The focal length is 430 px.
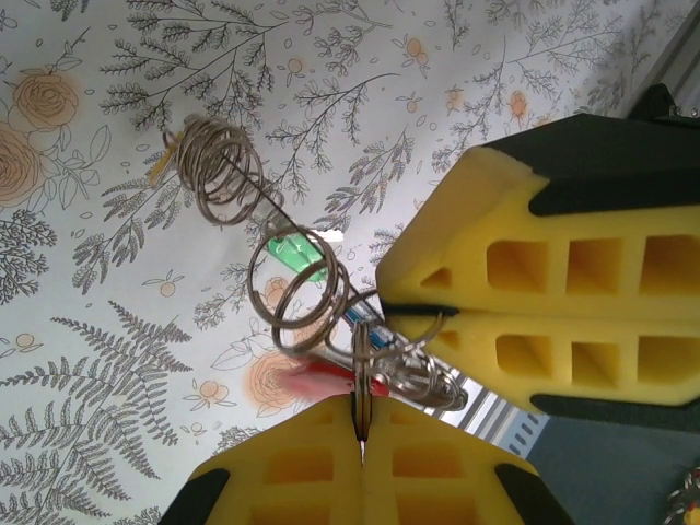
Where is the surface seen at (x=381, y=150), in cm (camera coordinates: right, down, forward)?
(1.9, -8.0, 30.3)

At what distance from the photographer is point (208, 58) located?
250mm

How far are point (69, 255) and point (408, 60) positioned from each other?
253 mm

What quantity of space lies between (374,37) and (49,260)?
0.245 meters

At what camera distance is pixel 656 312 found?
0.070 meters

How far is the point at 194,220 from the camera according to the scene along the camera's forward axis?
253 mm

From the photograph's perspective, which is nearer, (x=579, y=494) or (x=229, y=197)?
(x=229, y=197)

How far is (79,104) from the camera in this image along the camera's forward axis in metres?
0.224

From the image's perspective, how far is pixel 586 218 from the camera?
0.218 ft

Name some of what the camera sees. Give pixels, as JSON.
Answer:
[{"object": "ring chain", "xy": [219, 170]}]

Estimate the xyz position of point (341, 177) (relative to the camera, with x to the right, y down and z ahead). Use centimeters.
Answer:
(-0.8, -5.8, 29.1)

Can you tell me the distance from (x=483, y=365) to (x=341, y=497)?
0.042m

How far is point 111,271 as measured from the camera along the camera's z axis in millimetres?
236

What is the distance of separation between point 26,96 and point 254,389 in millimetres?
205

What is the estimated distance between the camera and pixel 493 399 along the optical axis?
14.47 inches

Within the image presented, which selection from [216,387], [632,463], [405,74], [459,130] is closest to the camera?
[216,387]

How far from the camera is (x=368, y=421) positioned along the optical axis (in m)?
0.078

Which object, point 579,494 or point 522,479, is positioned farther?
point 579,494
